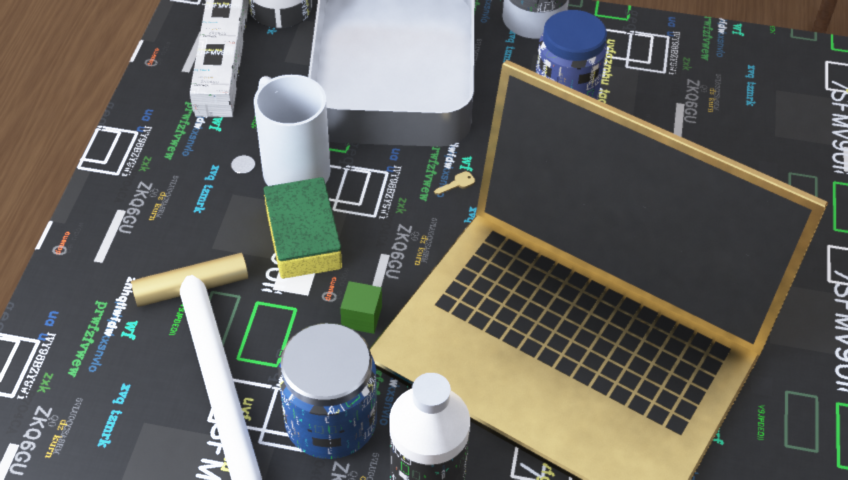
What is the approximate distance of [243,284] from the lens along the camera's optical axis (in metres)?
1.220

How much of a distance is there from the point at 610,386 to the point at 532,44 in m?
0.479

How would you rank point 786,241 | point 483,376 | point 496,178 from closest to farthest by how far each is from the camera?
point 786,241
point 483,376
point 496,178

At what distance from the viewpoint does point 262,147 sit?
1.257m

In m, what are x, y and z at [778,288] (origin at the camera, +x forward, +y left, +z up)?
(1.108, -0.319, -0.044)

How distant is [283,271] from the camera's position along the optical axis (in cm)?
121.3

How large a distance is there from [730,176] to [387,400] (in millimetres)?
370

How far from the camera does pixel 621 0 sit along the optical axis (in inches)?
98.25

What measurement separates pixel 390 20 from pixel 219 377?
0.535 metres

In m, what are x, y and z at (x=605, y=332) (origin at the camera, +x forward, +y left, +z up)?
(1.176, -0.174, -0.088)

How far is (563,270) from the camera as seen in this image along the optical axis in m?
1.221

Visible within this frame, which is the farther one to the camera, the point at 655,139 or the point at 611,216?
the point at 611,216

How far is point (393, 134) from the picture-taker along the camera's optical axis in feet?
4.356

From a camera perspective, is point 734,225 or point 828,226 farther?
point 828,226

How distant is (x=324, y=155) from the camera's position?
4.172ft

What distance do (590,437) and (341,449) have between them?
22.4 centimetres

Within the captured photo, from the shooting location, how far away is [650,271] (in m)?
1.179
